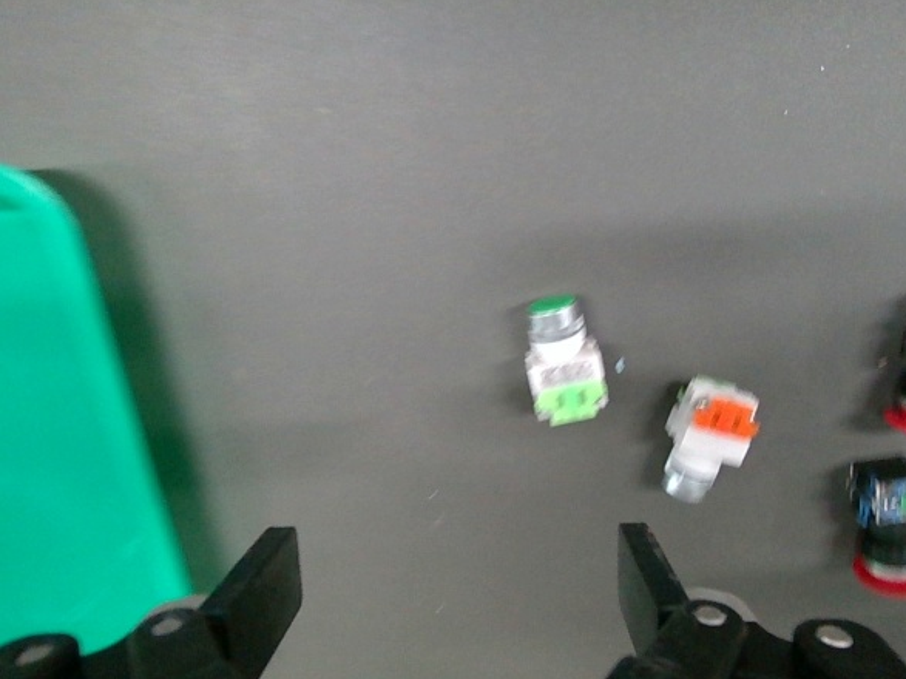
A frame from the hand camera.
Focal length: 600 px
Query: How far apart sideways are the gripper tips and the green tray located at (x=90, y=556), and in what direction, in meters?
Result: About 0.248 m left.
